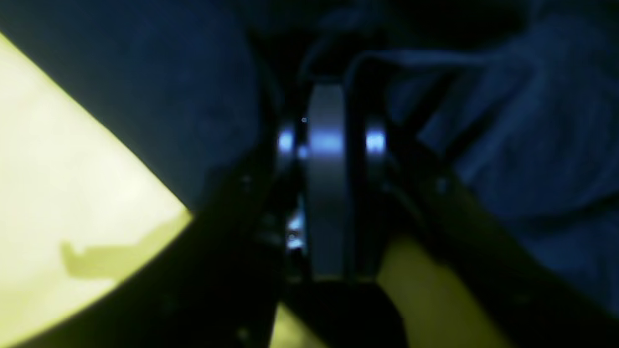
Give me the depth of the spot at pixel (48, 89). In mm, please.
139 millimetres

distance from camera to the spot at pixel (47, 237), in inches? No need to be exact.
6 inches

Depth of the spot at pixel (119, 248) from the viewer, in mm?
169 millimetres

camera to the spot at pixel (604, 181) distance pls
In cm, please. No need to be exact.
16 centimetres

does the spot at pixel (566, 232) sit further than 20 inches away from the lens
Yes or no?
no

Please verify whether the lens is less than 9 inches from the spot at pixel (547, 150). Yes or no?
yes

